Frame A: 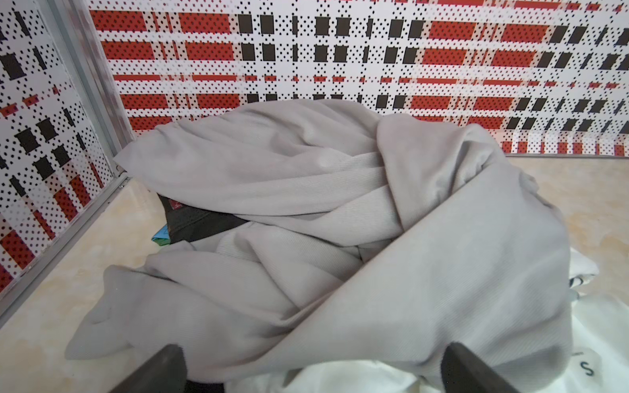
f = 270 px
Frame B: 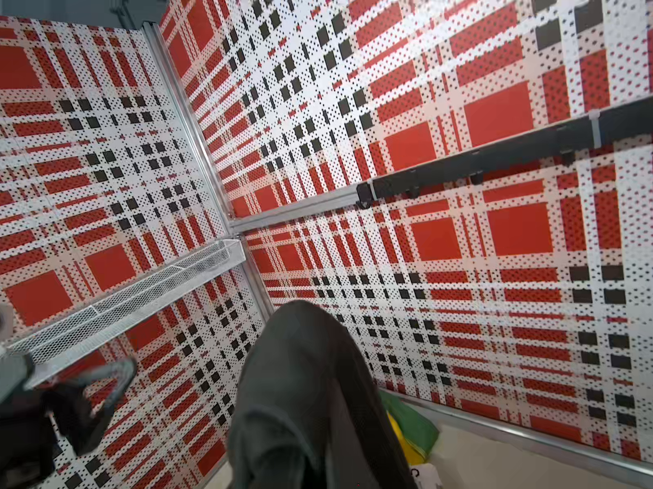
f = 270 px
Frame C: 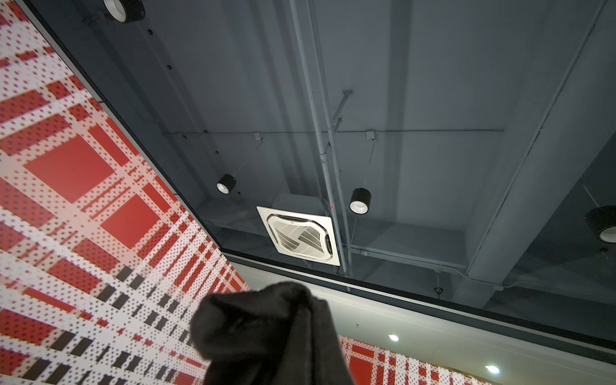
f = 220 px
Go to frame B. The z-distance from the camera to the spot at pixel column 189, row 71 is 63.9 cm.
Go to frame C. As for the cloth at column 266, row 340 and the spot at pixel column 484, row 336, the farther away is the spot at pixel column 484, row 336.
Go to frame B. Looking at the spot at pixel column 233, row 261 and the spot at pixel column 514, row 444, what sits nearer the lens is the spot at pixel column 514, row 444.
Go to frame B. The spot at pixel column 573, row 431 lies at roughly 47.5 cm from the camera.
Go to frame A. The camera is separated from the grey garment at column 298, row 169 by 19.9 cm.
